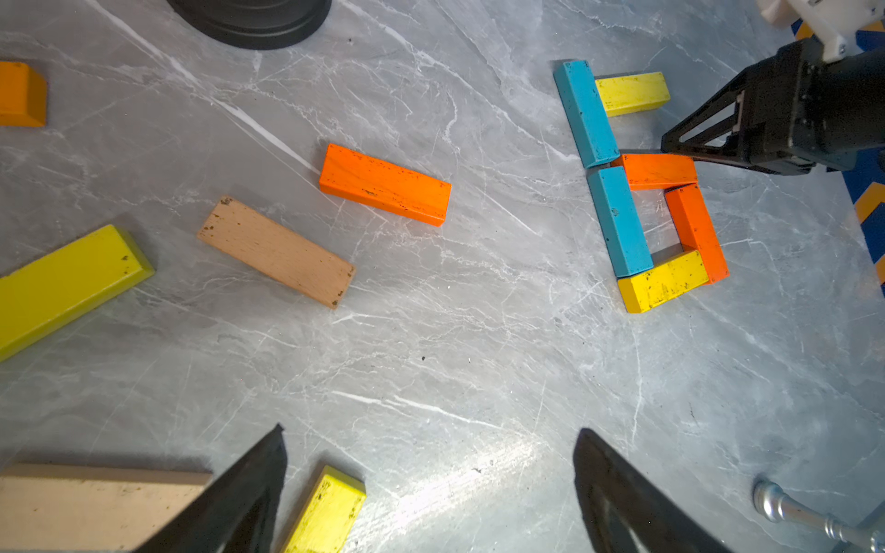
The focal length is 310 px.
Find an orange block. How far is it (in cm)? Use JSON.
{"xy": [357, 177], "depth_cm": 20.8}
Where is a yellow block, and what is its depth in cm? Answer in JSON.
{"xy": [659, 285], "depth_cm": 26.7}
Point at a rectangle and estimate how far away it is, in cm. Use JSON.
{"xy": [238, 231], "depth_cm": 18.5}
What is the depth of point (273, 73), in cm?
21.7
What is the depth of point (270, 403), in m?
0.188
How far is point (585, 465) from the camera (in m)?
0.091
